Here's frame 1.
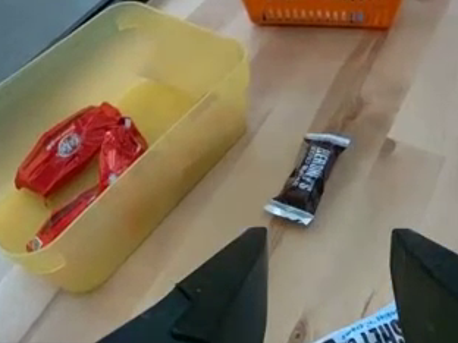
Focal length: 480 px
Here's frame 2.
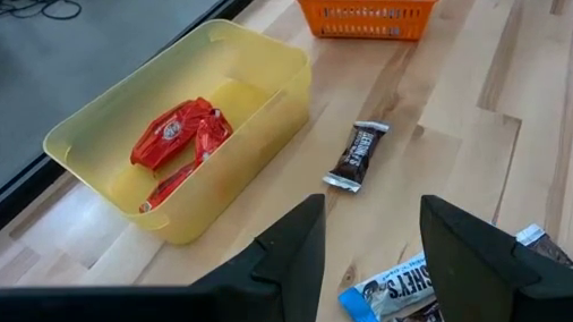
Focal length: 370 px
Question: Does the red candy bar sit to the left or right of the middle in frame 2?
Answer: Left.

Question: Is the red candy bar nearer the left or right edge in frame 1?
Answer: Left.

